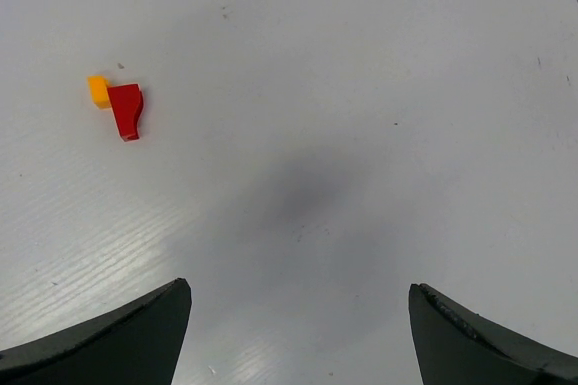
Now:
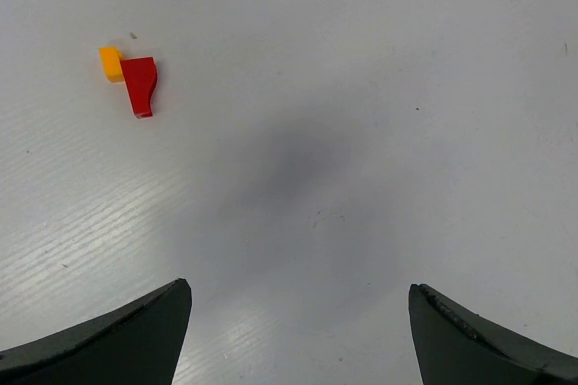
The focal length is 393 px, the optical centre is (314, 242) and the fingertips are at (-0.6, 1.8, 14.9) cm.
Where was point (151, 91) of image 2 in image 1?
[137, 116]
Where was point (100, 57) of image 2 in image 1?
[88, 85]
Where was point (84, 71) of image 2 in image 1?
[74, 99]
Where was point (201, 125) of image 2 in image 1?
[186, 146]
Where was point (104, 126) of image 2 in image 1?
[93, 149]
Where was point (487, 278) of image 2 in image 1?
[482, 289]
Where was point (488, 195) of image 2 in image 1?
[477, 206]
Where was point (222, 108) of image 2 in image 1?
[206, 130]
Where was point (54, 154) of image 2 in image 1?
[46, 177]
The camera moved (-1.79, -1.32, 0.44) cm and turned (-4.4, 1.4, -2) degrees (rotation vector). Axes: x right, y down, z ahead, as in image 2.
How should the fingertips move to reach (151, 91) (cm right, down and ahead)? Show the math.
Same point in image 1: (137, 116)
Lens distortion: small
With the camera's turn undone = (137, 116) rotated by (4.4, -1.4, 2) degrees = (125, 74)
Shift in x = 125 − 151 = -26 px
Pixels from centre = 125 − 314 = -189 px
Depth = (focal length × move right − pixels from centre × move ahead) / shift = (393 × (-1.79) − (-189) × 0.44) / (-26) = (-703.47 − (-83.16)) / (-26) = -620.31 / (-26) = 23.9 cm
Right of the camera = (x − centre x) × depth / focal length = (151 − 314) × 23.9 / 393 = -9.9 cm
Down from the camera = (y − centre y) × depth / focal length = (91 − 242) × 23.9 / 393 = -9.2 cm
From the fingertips = (right, down, depth) − fingertips = (-9.9, -9.2, 23.9) − (-0.6, 1.8, 14.9) = (-9.3, -11.0, 9.0) cm
Is that point where the fingertips would close? no
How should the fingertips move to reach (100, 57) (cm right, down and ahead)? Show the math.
Same point in image 1: (88, 85)
Lens distortion: small
With the camera's turn undone = (88, 85) rotated by (4.4, -1.4, 2) degrees = (73, 38)
Shift in x = 73 − 100 = -27 px
Pixels from centre = 73 − 314 = -241 px
Depth = (focal length × move right − pixels from centre × move ahead) / shift = (393 × (-1.79) − (-241) × 0.44) / (-27) = (-703.47 − (-106.04)) / (-27) = -597.43 / (-27) = 22.1 cm
Right of the camera ≈ -12.2 cm
Down from the camera ≈ -10.6 cm
From the fingertips = (right, down, depth) − fingertips = (-12.2, -10.6, 22.1) − (-0.6, 1.8, 14.9) = (-11.6, -12.4, 7.2) cm
Is that point where the fingertips would close? no
